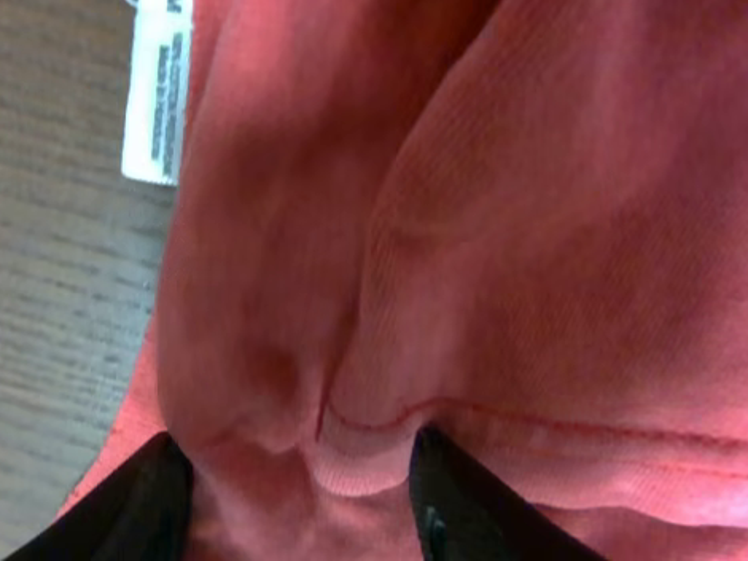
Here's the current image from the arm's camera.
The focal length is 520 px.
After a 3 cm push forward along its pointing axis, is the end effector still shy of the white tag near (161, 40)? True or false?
false

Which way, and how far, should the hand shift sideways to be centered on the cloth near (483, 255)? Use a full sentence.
Seen from the wrist camera, the cloth near (483, 255) is offset from the fingertips by 3.0 cm right.

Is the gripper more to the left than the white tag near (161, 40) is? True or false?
false

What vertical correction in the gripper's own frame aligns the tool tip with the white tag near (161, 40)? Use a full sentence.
The gripper's vertical error to the white tag near (161, 40), expressed in its own frame, is 7.0 cm up.

